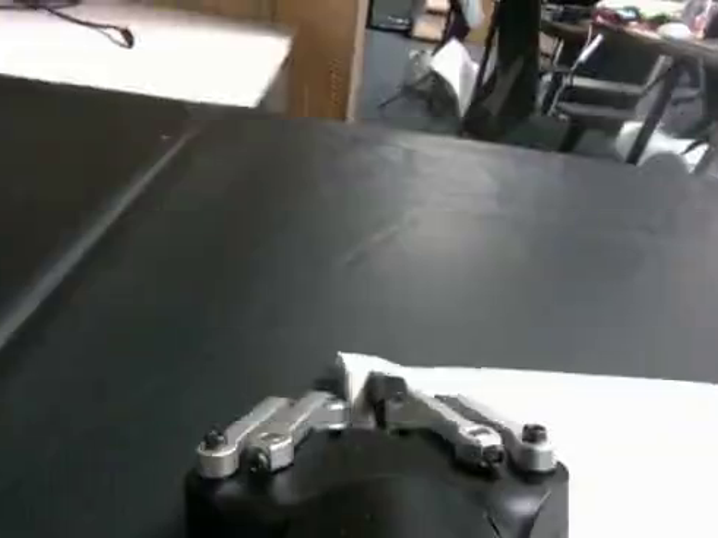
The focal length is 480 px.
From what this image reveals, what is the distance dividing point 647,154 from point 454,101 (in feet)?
4.34

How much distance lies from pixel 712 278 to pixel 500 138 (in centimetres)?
128.6

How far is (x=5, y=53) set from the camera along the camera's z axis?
0.61 metres

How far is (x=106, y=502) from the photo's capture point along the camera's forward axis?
173 millimetres

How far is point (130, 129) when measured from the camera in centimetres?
44.2

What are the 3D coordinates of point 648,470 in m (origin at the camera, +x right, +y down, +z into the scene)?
(0.122, 0.085, 0.208)

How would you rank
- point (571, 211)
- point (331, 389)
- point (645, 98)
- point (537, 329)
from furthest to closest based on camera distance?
1. point (645, 98)
2. point (571, 211)
3. point (537, 329)
4. point (331, 389)

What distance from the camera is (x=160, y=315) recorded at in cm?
25.3

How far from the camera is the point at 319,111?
1.05m

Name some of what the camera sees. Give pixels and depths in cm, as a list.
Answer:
- T-shirt [633,437]: 22.1 cm

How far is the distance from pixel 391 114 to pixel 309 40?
7.582 ft

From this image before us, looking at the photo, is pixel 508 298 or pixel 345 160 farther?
pixel 345 160

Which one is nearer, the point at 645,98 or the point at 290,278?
the point at 290,278

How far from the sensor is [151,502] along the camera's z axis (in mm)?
176

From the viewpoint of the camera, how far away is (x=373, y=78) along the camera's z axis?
397.3 cm

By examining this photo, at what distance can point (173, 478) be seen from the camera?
0.604 ft

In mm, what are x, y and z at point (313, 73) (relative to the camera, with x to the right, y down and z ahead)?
(-99, -420, 1034)

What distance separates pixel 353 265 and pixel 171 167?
187 millimetres
